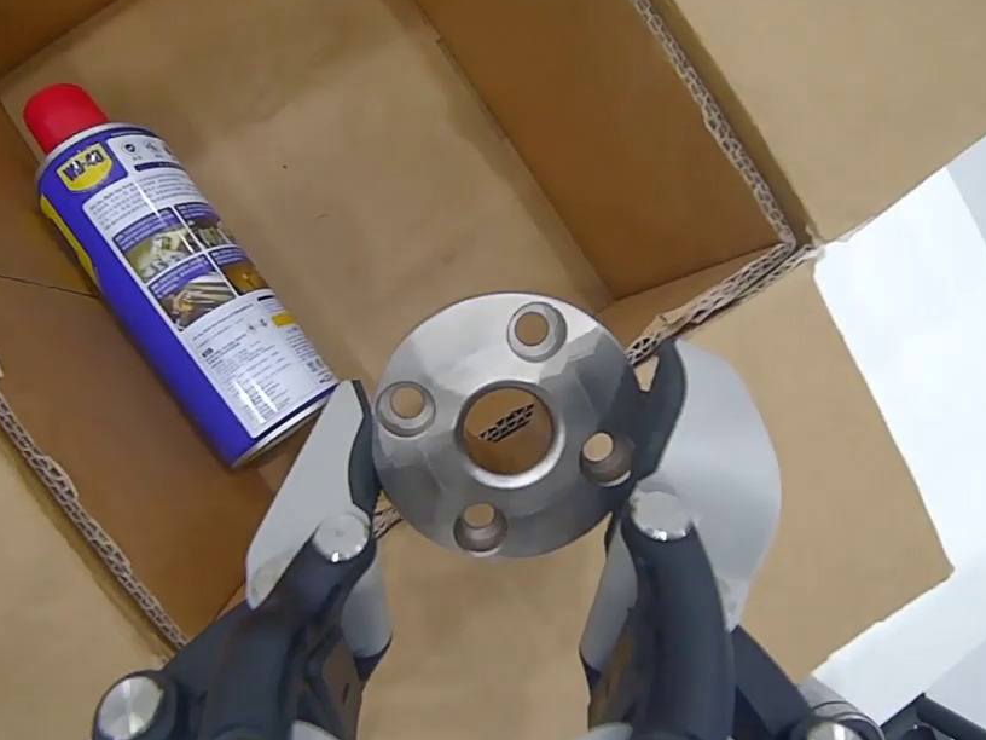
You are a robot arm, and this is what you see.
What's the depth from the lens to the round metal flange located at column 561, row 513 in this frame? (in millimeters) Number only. 113
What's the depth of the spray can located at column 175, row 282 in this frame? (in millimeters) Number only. 246
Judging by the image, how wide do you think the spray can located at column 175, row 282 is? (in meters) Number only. 0.062
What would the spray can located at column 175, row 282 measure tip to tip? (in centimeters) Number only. 19.6
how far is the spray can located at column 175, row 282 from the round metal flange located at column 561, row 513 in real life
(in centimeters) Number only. 21.1
